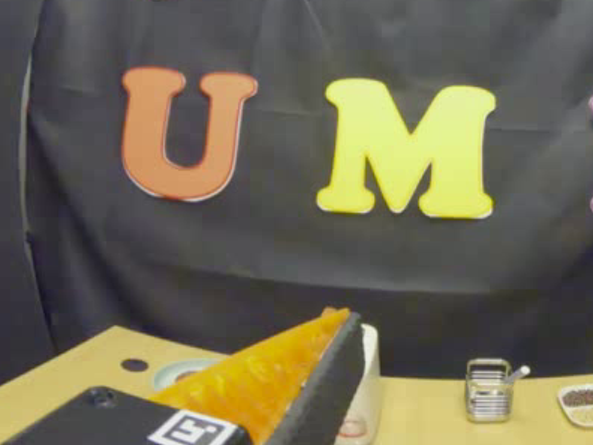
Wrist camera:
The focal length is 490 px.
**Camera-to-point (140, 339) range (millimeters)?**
Approximately 1082 mm.

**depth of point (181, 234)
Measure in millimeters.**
Approximately 1064 mm.

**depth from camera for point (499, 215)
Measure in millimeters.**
Approximately 904 mm.

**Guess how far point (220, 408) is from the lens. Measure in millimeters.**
Approximately 110 mm.

